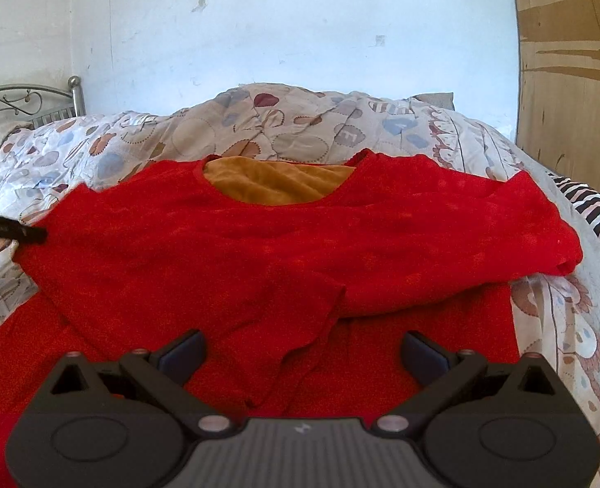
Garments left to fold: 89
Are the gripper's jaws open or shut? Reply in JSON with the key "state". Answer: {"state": "open"}
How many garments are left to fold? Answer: There are 89 garments left to fold.
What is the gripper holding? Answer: nothing between its jaws
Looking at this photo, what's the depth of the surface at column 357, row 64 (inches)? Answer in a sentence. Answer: It's roughly 42.1 in from the lens.
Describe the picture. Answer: A red garment with a golden-brown inside lies on a bed with patterned bedding, with a black gripper in the foreground and a pale wall behind.
